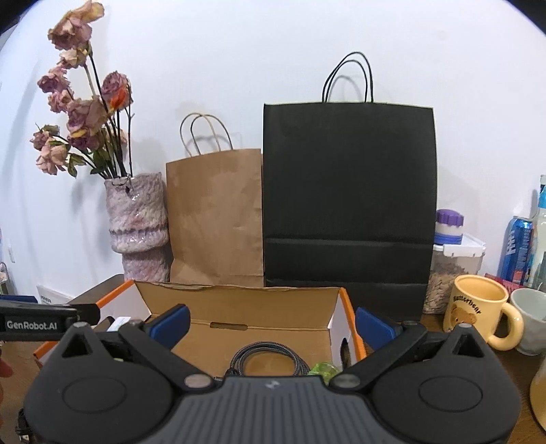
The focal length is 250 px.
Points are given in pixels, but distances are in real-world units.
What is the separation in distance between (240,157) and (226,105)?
0.451 ft

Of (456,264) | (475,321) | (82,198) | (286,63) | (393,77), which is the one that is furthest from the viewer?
(82,198)

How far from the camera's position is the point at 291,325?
357 millimetres

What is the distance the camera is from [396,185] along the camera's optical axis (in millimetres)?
311

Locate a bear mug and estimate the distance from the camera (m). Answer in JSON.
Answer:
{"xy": [478, 311], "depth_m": 0.249}

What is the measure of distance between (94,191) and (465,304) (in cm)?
86.1

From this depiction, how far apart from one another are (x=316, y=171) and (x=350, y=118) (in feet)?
0.30

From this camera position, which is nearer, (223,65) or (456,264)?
(456,264)

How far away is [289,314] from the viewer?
0.35 m

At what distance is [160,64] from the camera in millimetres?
433

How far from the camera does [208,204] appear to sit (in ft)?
1.42

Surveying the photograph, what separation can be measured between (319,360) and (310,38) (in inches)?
21.52

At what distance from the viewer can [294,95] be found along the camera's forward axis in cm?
40.7

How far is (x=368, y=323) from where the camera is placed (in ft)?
0.38

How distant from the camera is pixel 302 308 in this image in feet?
1.14

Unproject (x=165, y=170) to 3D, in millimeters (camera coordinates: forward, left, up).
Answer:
(503, 239, 166)

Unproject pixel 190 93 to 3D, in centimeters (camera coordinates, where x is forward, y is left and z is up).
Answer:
(44.3, 17.6, 32.2)
